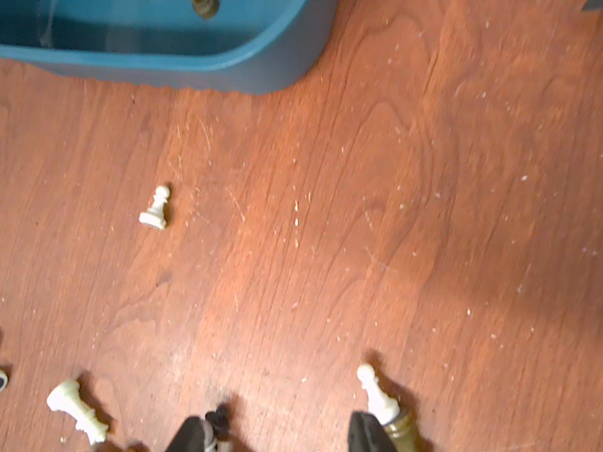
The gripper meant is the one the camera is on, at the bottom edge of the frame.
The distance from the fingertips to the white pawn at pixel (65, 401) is 0.215 metres.
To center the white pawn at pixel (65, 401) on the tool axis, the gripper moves 0.138 metres to the left and 0.121 metres down.
